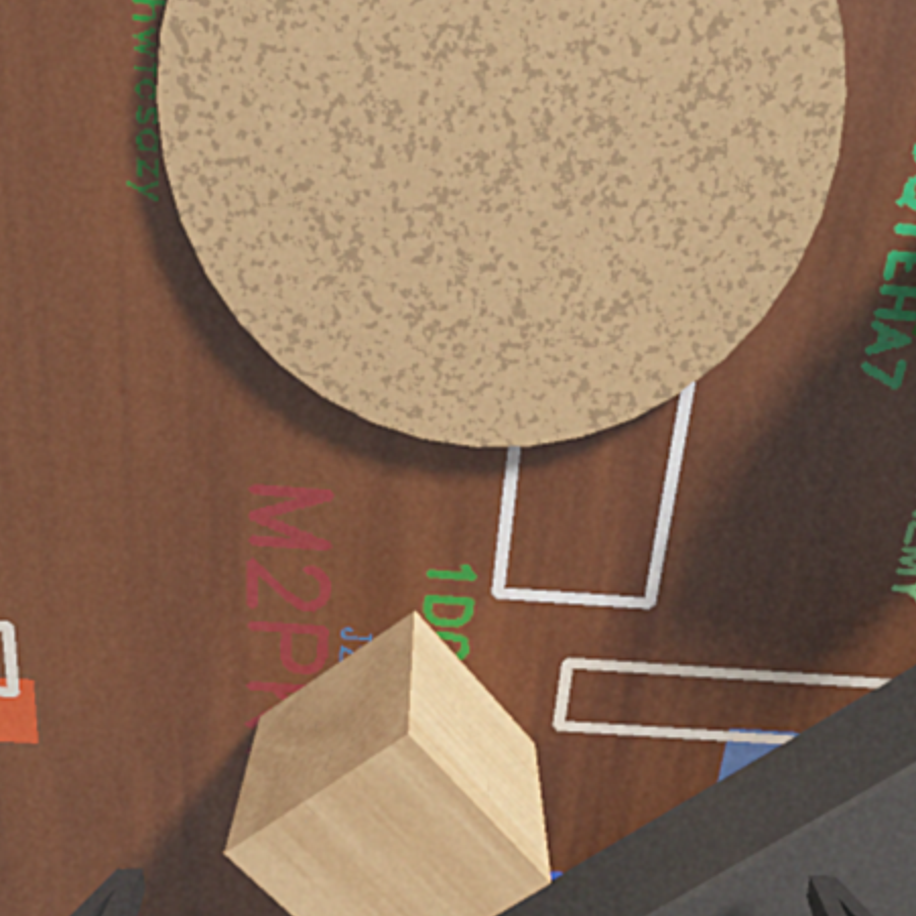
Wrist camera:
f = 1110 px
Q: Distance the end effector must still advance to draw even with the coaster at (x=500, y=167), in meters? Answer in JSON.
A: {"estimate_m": 0.023}
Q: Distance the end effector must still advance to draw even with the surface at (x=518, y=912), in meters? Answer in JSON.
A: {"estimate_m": 0.023}
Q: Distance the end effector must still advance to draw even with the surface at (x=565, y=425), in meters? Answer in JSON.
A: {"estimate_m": 0.023}
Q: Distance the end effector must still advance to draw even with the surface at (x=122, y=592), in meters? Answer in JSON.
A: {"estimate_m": 0.025}
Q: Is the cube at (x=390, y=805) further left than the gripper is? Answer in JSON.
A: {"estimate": true}
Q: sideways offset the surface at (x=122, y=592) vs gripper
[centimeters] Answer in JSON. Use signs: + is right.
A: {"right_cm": -5.6}
